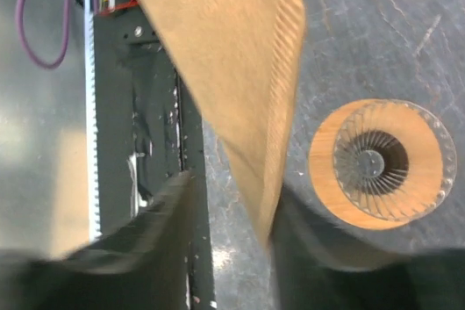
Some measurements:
quick check: the filter located at x=382, y=156 left or right of the tool tip -> right
how much further forward from the fingertips to the filter located at x=382, y=156
Answer in cm. Number only. -> 13.1
